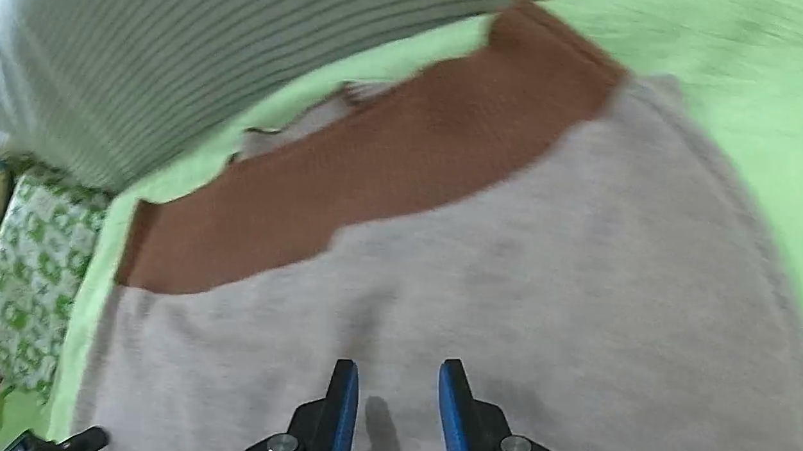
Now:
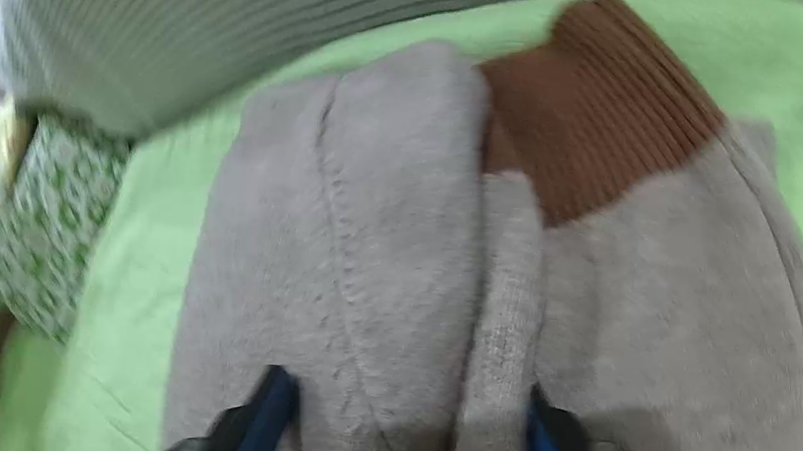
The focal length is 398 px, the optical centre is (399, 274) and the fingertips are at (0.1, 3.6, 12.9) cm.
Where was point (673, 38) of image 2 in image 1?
[586, 28]
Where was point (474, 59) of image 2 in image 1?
[430, 72]
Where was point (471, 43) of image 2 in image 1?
[425, 59]
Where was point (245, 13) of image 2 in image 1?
[229, 52]
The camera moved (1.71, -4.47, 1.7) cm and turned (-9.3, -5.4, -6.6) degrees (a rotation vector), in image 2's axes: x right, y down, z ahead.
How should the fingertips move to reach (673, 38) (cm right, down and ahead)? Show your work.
In image 1: (586, 28)
Lens distortion: large, but it mostly cancels out here
With the camera's turn undone = (586, 28) rotated by (9.3, 5.4, 6.6) degrees = (699, -60)
Parallax in y = -60 - 38 = -98 px
Pixels from centre = -60 - 274 = -334 px
Depth = (focal length * move down - pixels from centre * move ahead) / parallax = (398 * (-4.47) - (-334) * 1.7) / (-98) = (-1779.06 - (-567.8)) / (-98) = -1211.26 / (-98) = 12.4 cm
Right of the camera ~ 12.5 cm
Down from the camera ~ -10.8 cm
Offset = (right, down, depth) - fingertips = (12.5, -10.8, 12.4) - (0.1, 3.6, 12.9) = (12.4, -14.4, -0.5) cm
Between the fingers? no
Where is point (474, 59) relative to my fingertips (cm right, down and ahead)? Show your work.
In image 1: (430, 72)
Lens distortion: large, but it mostly cancels out here
With the camera's turn undone = (430, 72) rotated by (9.3, 5.4, 6.6) degrees = (503, -13)
Parallax in y = -13 - 59 = -72 px
Pixels from centre = -13 - 274 = -287 px
Depth = (focal length * move down - pixels from centre * move ahead) / parallax = (398 * (-4.47) - (-287) * 1.7) / (-72) = (-1779.06 - (-487.9)) / (-72) = -1291.16 / (-72) = 17.9 cm
Right of the camera ~ 3.9 cm
Down from the camera ~ -11.0 cm
Offset = (right, down, depth) - fingertips = (3.9, -11.0, 17.9) - (0.1, 3.6, 12.9) = (3.8, -14.6, 5.0) cm
Between the fingers? no
